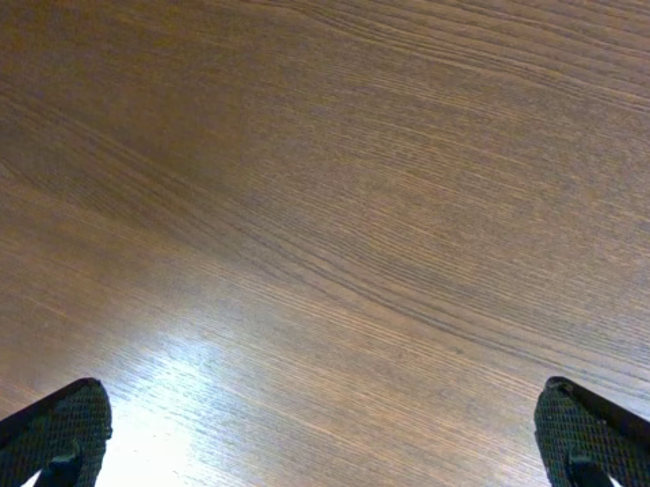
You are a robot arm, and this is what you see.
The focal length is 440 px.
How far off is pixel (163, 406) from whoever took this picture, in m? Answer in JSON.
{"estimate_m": 0.362}

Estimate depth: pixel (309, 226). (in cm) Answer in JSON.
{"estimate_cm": 30.7}

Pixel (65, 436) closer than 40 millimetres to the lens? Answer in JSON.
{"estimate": false}

